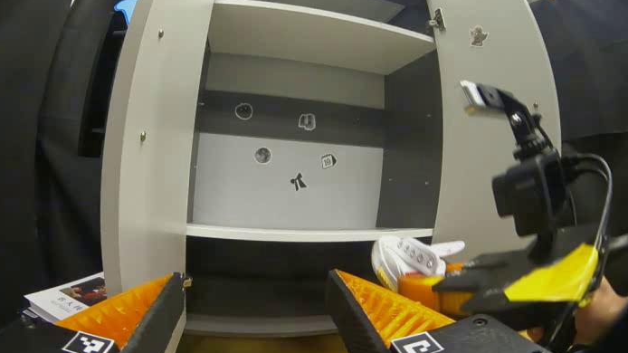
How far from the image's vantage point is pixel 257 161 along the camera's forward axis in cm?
65.4

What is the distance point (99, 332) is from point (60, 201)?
0.87m

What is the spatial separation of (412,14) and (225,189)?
658mm

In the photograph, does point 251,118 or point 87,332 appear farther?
point 251,118

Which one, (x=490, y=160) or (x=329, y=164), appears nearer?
(x=490, y=160)

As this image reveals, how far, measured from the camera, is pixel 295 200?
689 millimetres

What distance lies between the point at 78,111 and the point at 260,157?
59.5cm

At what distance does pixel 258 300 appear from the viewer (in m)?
0.53

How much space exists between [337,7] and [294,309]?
78.4 cm

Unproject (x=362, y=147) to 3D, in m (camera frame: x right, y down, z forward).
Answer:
(0.124, -0.082, 0.720)

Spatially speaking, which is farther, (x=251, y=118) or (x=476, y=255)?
(x=251, y=118)

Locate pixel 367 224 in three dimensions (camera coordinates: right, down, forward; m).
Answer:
(0.145, 0.146, 0.749)

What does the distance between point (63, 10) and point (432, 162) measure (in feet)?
4.09

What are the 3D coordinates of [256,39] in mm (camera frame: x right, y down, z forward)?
(-113, -327, 536)

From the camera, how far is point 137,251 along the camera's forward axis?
18.3 cm

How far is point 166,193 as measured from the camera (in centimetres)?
26.6

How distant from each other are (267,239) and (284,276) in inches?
11.79

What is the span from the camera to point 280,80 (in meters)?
0.65

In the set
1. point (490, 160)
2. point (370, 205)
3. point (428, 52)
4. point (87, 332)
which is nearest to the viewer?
point (87, 332)

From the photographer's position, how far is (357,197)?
0.73 m

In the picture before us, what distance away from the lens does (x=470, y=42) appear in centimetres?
40.9

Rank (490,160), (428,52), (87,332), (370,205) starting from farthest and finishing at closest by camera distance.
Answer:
(370,205), (428,52), (490,160), (87,332)

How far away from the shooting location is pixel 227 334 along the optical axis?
1.292 ft
